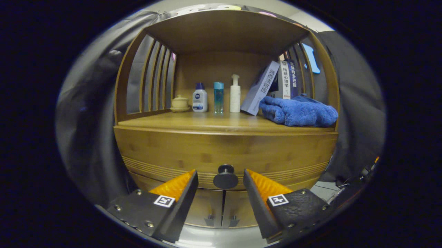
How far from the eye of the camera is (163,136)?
0.181m

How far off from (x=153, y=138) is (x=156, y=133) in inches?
0.62

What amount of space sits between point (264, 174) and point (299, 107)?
6.33 inches

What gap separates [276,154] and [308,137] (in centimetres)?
7.5

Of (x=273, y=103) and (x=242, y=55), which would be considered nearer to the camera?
(x=273, y=103)

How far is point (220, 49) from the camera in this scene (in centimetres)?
41.9

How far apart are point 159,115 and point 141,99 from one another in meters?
0.093

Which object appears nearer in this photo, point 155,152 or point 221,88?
point 155,152

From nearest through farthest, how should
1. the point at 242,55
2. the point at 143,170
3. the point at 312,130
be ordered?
the point at 312,130 < the point at 143,170 < the point at 242,55

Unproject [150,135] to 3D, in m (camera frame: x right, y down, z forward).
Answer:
(-0.136, 0.014, 0.181)

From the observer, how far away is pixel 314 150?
17.7cm

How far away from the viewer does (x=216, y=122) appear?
0.218m

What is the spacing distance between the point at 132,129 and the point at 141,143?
0.132 ft

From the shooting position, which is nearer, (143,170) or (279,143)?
(279,143)

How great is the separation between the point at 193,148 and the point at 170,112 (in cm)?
33.6

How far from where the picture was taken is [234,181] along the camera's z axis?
5.27 inches

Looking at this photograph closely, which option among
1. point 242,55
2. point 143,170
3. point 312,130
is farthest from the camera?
point 242,55

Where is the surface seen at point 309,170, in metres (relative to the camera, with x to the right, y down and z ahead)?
(0.197, 0.111, 0.186)

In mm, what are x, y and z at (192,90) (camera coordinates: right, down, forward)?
(-149, -210, 503)

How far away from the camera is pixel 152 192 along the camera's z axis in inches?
2.85

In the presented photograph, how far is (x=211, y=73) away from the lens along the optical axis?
47.9cm

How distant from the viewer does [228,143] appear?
0.178 metres

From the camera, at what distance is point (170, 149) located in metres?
0.187
